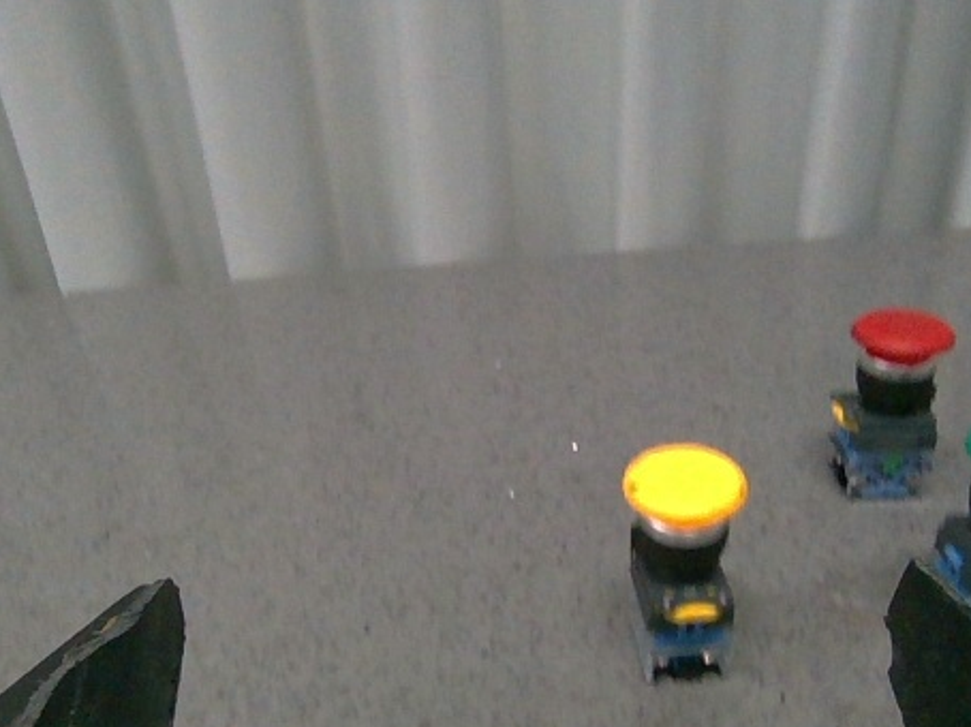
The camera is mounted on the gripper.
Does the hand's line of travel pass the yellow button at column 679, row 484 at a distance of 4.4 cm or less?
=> No
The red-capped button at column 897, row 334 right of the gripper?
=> Yes
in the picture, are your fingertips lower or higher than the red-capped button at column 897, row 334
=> Lower
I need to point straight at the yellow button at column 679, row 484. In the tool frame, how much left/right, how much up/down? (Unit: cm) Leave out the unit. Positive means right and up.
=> [6.7, -8.4]
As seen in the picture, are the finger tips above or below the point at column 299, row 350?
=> Below
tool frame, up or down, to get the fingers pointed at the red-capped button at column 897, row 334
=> down
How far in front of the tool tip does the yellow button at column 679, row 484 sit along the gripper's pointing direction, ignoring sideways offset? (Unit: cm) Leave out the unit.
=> 14.8
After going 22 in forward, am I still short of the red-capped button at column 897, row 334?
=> No
